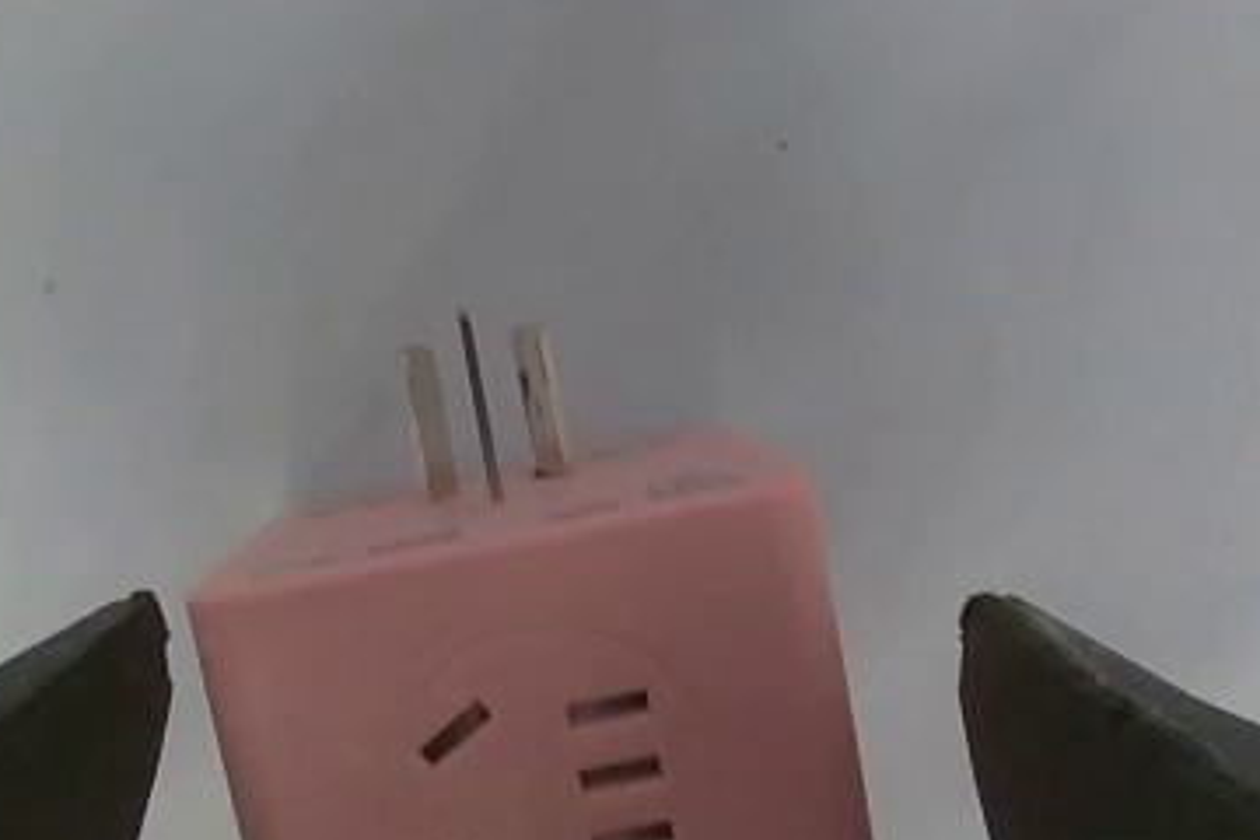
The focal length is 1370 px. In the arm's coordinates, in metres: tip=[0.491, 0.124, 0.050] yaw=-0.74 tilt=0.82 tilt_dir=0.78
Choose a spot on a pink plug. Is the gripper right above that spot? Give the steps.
Pink plug: pixel (537, 715)
Going straight down, the gripper lands at: (558, 635)
Error right in the picture ≈ -0.003 m
Error up in the picture ≈ -0.004 m
Picture right, in the arm's axes = (cos(yaw), sin(yaw)) = (cos(-0.74), sin(-0.74)) = (0.738, -0.674)
Picture up, in the arm's axes = (-sin(yaw), cos(yaw)) = (0.674, 0.738)
Move = error right · picture right + error up · picture up = -0.003 · (0.738, -0.674) + (-0.004) · (0.674, 0.738) = (-0.005, -0.001) m
New position = tip + move = (0.491, 0.124) + (-0.005, -0.001) = (0.486, 0.123) m
Distance to move = √((-0.005)² + (-0.001)²) = 0.005 m
Lined up (within 0.02 m)? 0.005 < 0.02, so yes
